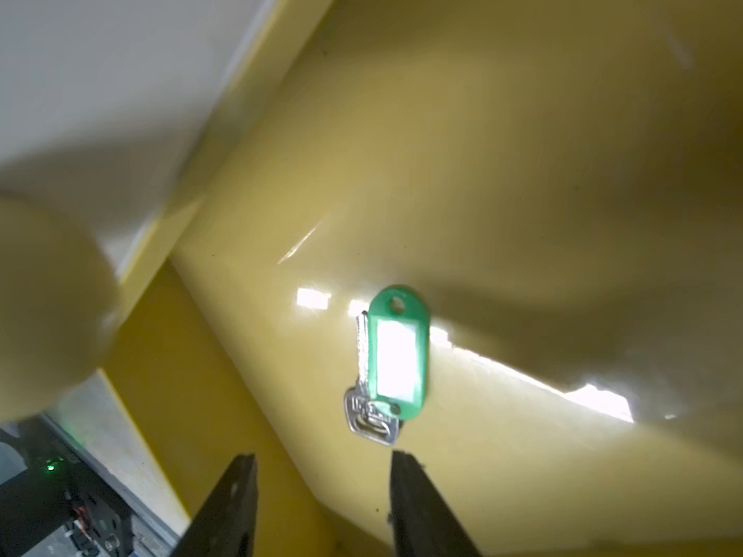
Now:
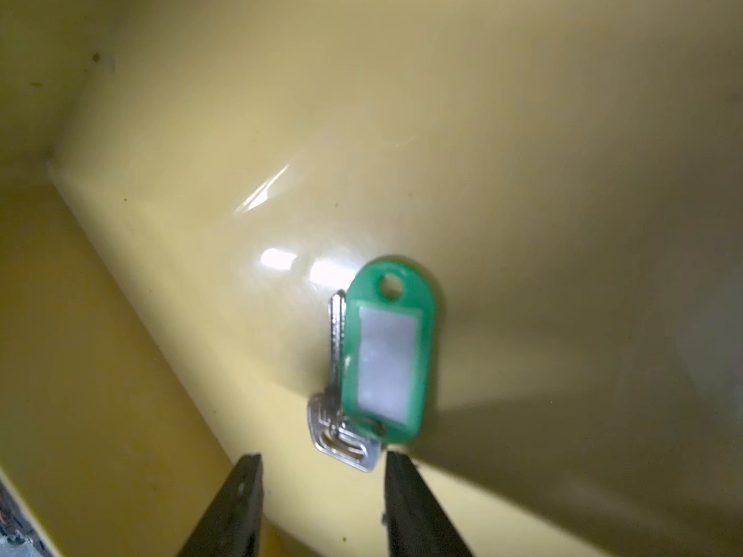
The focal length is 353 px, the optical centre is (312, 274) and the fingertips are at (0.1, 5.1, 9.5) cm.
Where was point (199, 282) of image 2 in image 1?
[263, 310]
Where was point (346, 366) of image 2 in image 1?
[370, 366]
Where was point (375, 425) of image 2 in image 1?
[393, 407]
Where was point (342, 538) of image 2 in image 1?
[376, 510]
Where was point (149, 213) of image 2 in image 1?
[229, 263]
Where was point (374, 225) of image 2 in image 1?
[383, 264]
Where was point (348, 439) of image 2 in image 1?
[375, 421]
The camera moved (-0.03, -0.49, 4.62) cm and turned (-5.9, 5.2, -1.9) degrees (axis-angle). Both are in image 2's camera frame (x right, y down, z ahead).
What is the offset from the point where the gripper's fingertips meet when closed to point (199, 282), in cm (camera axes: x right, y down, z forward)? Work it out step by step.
In image 1: (263, 310)
Lens distortion: small
Corrected for the turn = (263, 310) rotated by (5.9, -5.2, 1.9) degrees = (230, 272)
Shift in x = 230 - 199 = 31 px
Pixels from centre = 230 - 312 = -82 px
Depth = (focal length * move right - pixels from centre * move ahead) / shift = (353 * (-0.03) - (-82) * 4.62) / 31 = (-10.59 - (-378.84)) / 31 = 368.25 / 31 = 11.9 cm
Right of the camera = (x - centre x) * depth / focal length = (199 - 312) * 11.9 / 353 = -3.8 cm
Down from the camera = (y - centre y) * depth / focal length = (282 - 274) * 11.9 / 353 = 0.3 cm
Offset = (right, down, depth) - fingertips = (-3.8, 0.3, 11.9) - (0.1, 5.1, 9.5) = (-3.9, -4.8, 2.4) cm
Between the fingers? no
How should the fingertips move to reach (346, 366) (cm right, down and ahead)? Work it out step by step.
In image 1: (370, 366)
Lens distortion: small, but non-square pixels can throw off triangulation
Depth by eye ≈ 9.8 cm
Right of the camera ≈ 1.0 cm
Down from the camera ≈ 2.4 cm
Offset = (right, down, depth) - fingertips = (1.0, 2.4, 9.8) - (0.1, 5.1, 9.5) = (0.9, -2.7, 0.3) cm
Between the fingers? no
